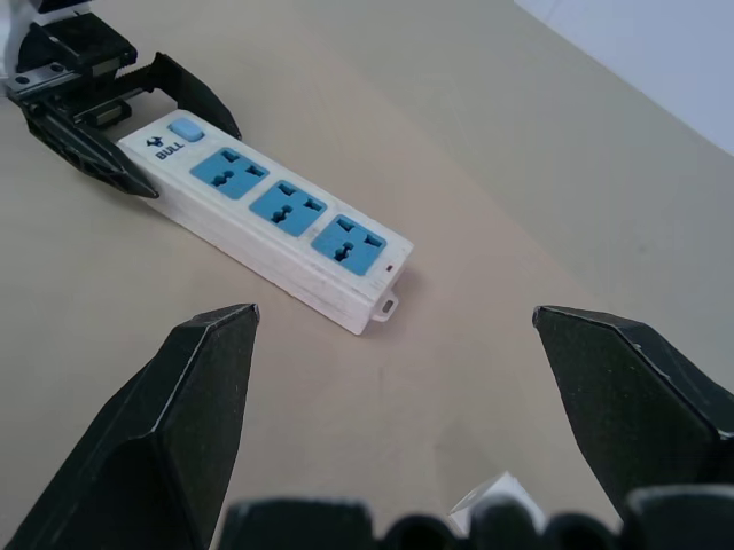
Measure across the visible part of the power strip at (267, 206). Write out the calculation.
Real size ~ 6.4 cm
Edge pixels: (236, 260), (289, 171)
Apparent size = sqrt((289 - 236)**2 + (260 - 171)**2) = 104 px
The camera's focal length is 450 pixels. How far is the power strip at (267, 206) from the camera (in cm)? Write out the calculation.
Depth = focal length * real size / apparent size = 450 * 6.4 / 104 = 27.7 cm
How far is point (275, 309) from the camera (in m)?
0.261
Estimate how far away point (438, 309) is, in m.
0.291
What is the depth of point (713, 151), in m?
0.557
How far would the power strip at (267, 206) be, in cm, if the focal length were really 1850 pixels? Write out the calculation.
Depth = focal length * real size / apparent size = 1850 * 6.4 / 104 = 113.8 cm
